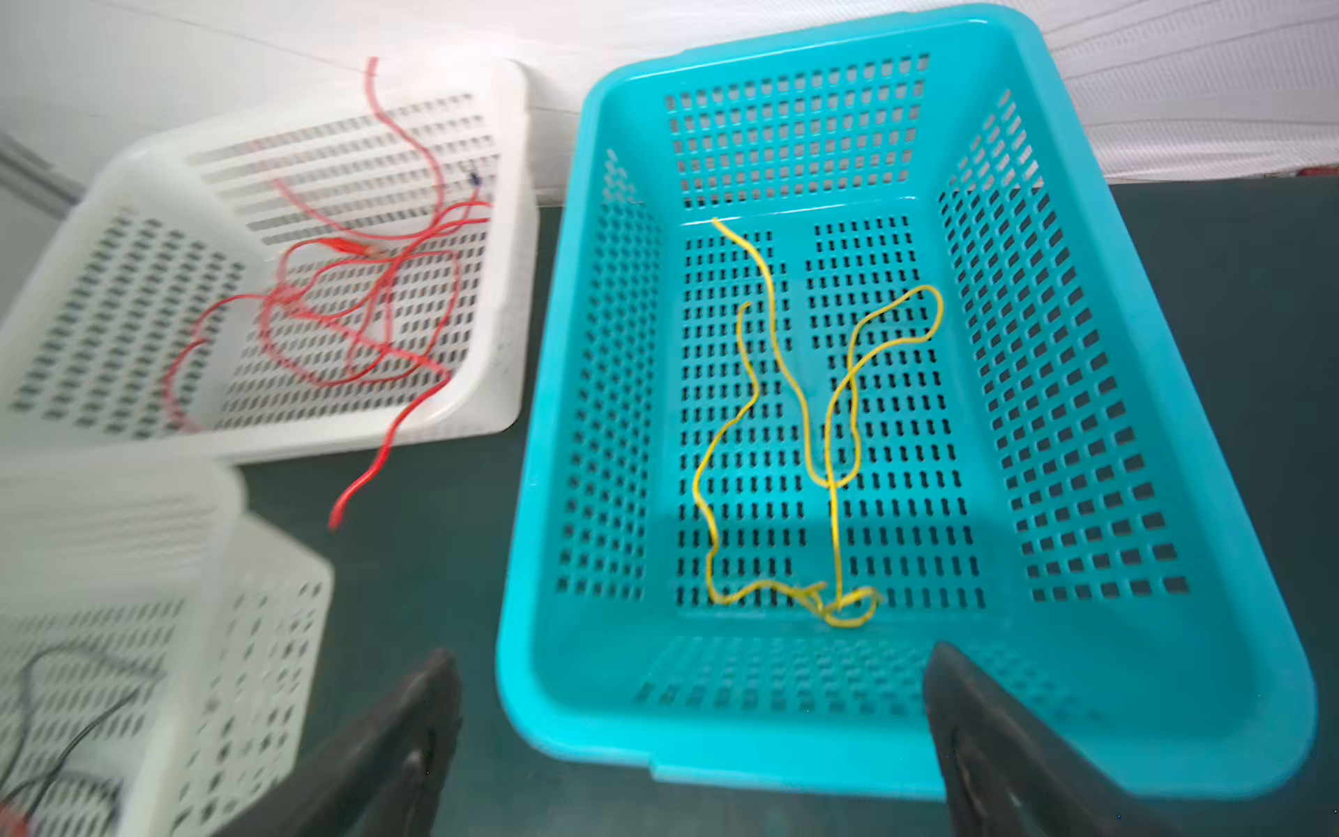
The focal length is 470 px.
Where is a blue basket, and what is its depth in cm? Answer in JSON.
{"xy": [1048, 533], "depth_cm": 22.4}
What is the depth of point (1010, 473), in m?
0.253
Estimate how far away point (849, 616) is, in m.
0.253
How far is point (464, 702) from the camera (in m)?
0.271
